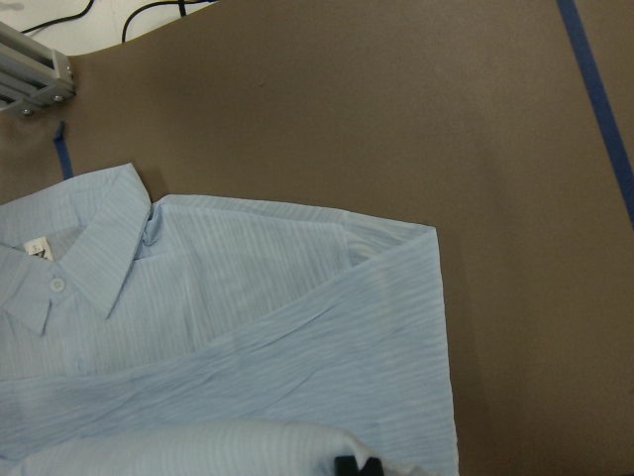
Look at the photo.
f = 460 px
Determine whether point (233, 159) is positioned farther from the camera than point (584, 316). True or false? true
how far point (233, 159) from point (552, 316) approximately 24.8 cm
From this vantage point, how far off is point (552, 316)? approximately 29.0 cm
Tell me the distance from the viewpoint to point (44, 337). approximately 38.5 cm
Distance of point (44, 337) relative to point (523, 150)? approximately 40.1 cm
